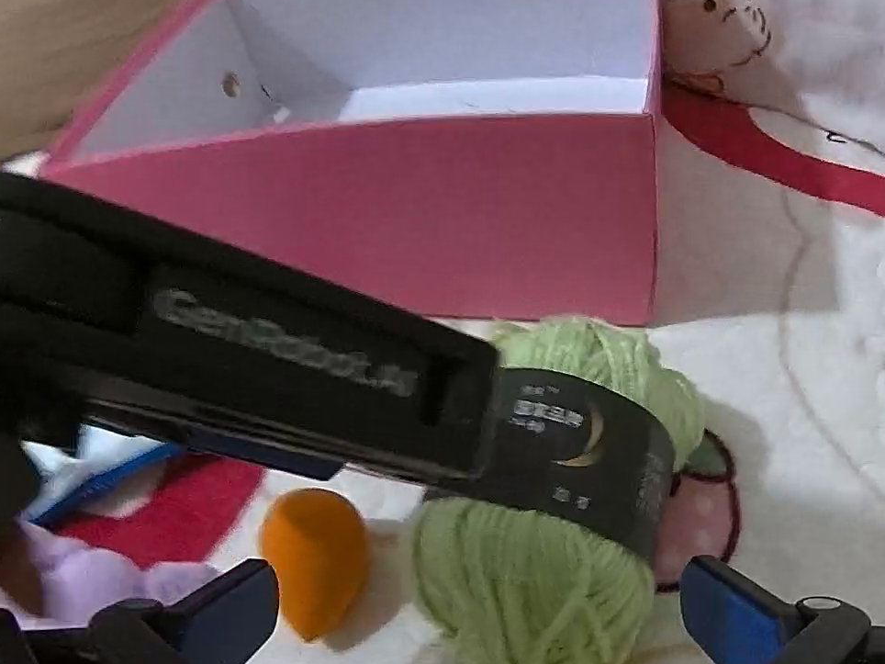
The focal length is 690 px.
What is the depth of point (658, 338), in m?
0.28
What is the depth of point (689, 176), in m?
0.33
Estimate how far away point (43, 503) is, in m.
0.27
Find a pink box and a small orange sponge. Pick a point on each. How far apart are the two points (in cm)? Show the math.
Pink box: pixel (422, 121), depth ≈ 21.3 cm
Small orange sponge: pixel (315, 540), depth ≈ 22.3 cm
Difference across the image ≈ 14.4 cm
Depth difference = 22.3 − 21.3 = 1.0 cm
Distance = √(difference across the image² + depth difference²) = √(14.4² + 1.0²) = 14.4 cm
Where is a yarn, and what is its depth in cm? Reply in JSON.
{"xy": [544, 607], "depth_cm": 17.0}
